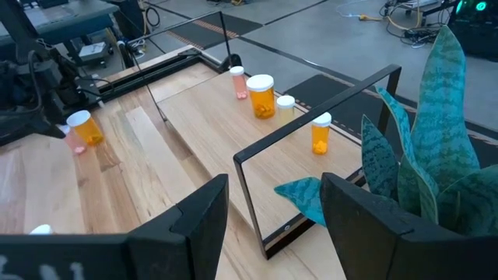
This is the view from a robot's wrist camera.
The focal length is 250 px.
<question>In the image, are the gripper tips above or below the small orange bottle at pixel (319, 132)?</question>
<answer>In the image, the gripper tips are below the small orange bottle at pixel (319, 132).</answer>
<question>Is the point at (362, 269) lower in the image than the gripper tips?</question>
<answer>Yes.</answer>
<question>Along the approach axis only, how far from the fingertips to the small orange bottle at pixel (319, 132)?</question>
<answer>About 9.2 inches.</answer>
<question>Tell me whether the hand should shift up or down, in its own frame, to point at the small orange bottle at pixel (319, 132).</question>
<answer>It's down in the gripper's frame.</answer>
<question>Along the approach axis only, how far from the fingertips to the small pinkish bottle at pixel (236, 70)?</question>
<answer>About 15.7 inches.</answer>
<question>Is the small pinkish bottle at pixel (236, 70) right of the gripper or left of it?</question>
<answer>Going by the photo, left.</answer>
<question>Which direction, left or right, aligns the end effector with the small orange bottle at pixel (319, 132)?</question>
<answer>Easy: right.</answer>
